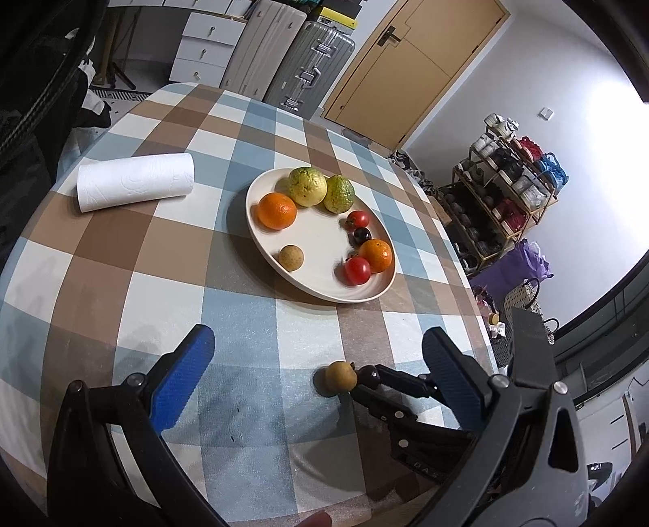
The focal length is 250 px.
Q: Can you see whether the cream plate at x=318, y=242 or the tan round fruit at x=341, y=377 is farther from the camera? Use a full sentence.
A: Between the cream plate at x=318, y=242 and the tan round fruit at x=341, y=377, the greater distance from the camera belongs to the cream plate.
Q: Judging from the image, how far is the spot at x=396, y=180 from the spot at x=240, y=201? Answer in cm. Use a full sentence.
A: A string stretched from the spot at x=396, y=180 to the spot at x=240, y=201 would measure 45.7 cm.
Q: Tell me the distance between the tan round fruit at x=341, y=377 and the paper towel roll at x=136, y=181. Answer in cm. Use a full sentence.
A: The segment joining the tan round fruit at x=341, y=377 and the paper towel roll at x=136, y=181 has a length of 26.3 cm.
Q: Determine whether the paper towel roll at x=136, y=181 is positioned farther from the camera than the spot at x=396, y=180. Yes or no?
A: No
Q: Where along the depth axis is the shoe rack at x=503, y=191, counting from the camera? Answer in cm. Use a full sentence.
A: The shoe rack at x=503, y=191 has a depth from the camera of 134.4 cm.
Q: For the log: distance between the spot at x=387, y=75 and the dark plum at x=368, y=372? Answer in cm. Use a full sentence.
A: Taking depth into account, the spot at x=387, y=75 and the dark plum at x=368, y=372 are 277.5 cm apart.
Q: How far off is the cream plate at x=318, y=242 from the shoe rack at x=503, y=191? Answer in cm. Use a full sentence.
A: The cream plate at x=318, y=242 lies at a distance from the shoe rack at x=503, y=191 of about 171.0 cm.
